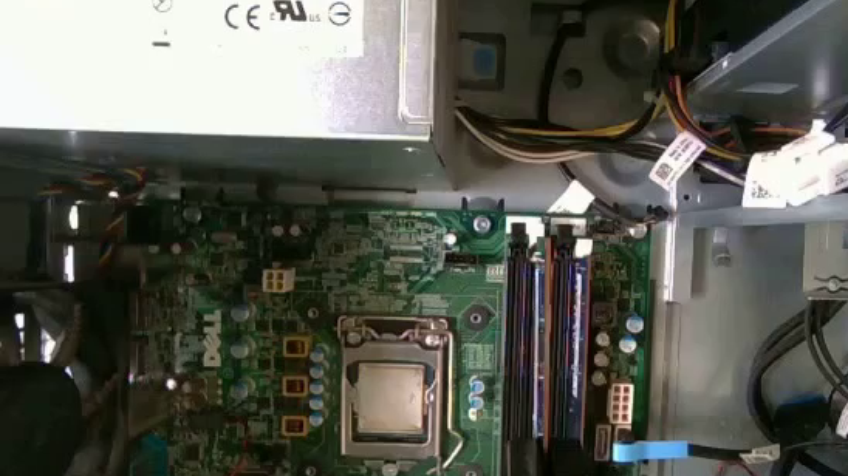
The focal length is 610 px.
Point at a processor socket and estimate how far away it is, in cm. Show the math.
Position in the image: (396, 374)
Edge pixels: (395, 317), (395, 459)
Size in the image = 459 − 317 = 142 px
Actual size ≈ 6.6 cm
Distance from the camera = focal length × actual size ÷ size in the image = 610 × 6.6 ÷ 142 = 28.4 cm
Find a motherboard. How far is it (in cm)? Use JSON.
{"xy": [325, 351], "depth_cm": 28.2}
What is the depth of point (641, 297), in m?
0.287
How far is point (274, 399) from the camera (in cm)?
28.3
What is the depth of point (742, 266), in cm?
30.4
